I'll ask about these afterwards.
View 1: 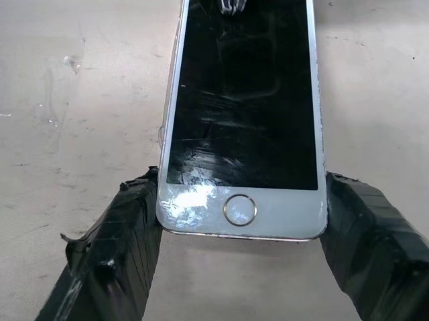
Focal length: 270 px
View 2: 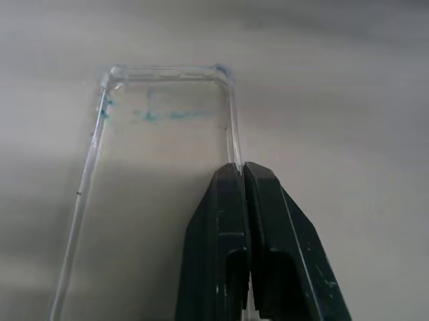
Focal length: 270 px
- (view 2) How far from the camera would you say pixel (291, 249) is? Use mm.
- 58 mm
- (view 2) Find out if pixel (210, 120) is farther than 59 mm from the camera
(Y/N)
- Y
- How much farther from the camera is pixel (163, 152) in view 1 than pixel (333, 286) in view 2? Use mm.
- 38 mm
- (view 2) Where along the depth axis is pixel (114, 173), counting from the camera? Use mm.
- 103 mm
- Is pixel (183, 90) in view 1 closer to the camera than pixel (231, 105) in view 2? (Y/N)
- Y
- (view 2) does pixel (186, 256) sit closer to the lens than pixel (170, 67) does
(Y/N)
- Y
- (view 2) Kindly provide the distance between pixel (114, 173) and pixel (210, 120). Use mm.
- 46 mm
